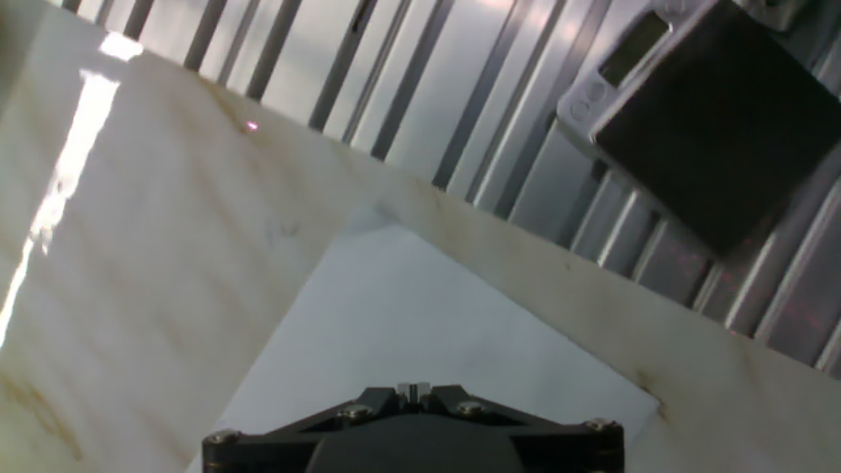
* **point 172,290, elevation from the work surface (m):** 0.00
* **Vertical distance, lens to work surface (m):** 0.34
